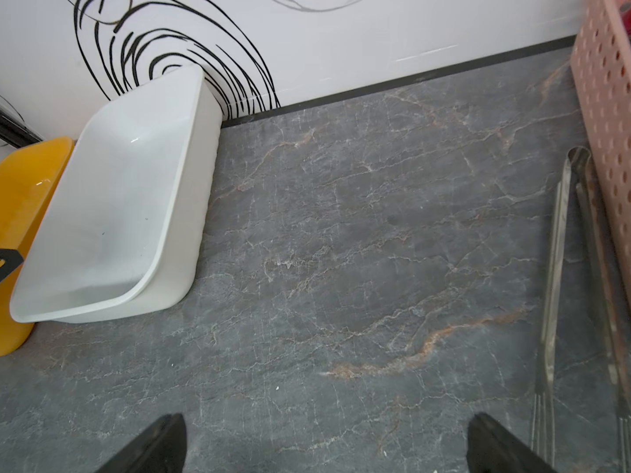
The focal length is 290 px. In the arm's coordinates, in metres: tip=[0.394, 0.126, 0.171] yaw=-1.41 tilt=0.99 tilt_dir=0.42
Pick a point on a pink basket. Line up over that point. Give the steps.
Pink basket: pixel (623, 181)
Where the gripper would land: (401, 426)
Gap right in the picture ≈ 0.173 m
Gap up in the picture ≈ 0.142 m
Picture right, in the arm's axes = (cos(yaw), sin(yaw)) = (cos(-1.41), sin(-1.41)) = (0.160, -0.987)
Picture up, in the arm's axes = (-sin(yaw), cos(yaw)) = (0.987, 0.160)
Move = gap right * picture right + gap up * picture up = 0.173 * (0.160, -0.987) + 0.142 * (0.987, 0.160) = (0.168, -0.148) m
Target = tip + move = (0.394, 0.126) + (0.168, -0.148) = (0.562, -0.022) m
Distance to move = sqrt(0.168^2 + (-0.148)^2) = 0.224 m
Lined up before the move (within 0.02 m)? 0.224 >= 0.02, so no
